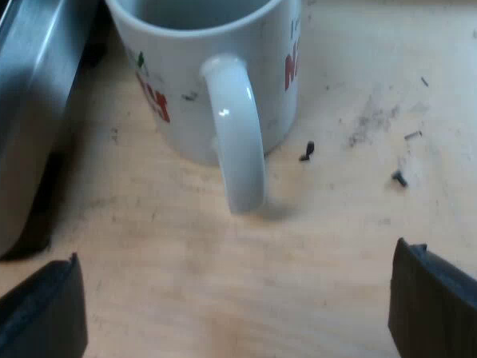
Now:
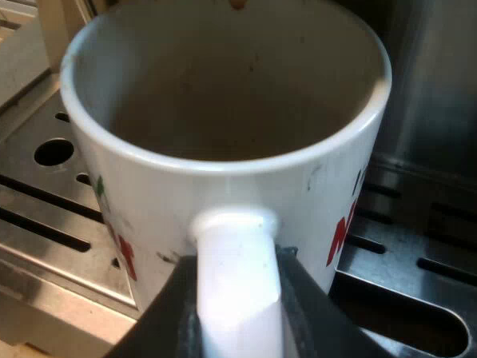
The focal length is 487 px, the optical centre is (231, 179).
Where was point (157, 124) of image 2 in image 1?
out of view
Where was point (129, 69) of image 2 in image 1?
out of view
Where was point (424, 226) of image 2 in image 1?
out of view
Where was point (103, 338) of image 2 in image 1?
out of view
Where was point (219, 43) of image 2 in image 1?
out of view
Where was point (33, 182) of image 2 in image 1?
out of view
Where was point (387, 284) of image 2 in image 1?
out of view
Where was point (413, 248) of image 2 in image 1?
out of view
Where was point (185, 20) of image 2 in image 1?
out of view
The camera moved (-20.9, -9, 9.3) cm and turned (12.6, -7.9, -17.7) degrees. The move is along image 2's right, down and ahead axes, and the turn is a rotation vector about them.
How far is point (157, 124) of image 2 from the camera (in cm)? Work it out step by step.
Same point in image 1: out of view, so can't triangulate
Depth ≈ 17.8 cm
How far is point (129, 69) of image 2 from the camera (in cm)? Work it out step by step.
Same point in image 1: out of view, so can't triangulate
Depth ≈ 15.9 cm
